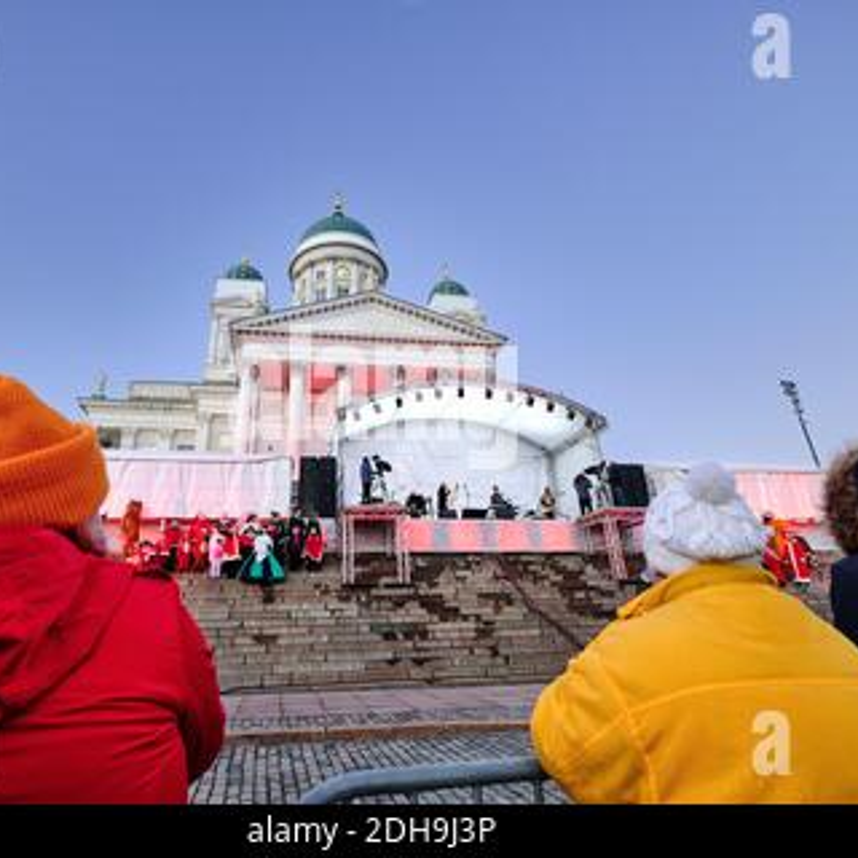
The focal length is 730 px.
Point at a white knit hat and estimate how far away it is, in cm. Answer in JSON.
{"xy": [701, 524], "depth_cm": 133.9}
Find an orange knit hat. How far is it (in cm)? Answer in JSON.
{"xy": [14, 465], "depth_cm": 122.5}
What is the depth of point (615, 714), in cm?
121.6
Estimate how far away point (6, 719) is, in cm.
111.0
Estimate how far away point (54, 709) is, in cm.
112.8
